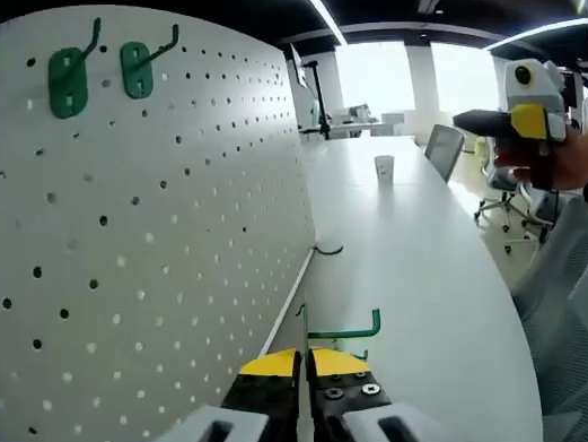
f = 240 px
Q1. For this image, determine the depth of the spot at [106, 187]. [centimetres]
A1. 10.3 cm

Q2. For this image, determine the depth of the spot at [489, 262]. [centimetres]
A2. 31.5 cm

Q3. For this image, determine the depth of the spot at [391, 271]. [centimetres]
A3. 36.2 cm

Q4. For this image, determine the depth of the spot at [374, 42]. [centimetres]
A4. 398.4 cm

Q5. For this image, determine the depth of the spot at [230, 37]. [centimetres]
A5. 19.7 cm

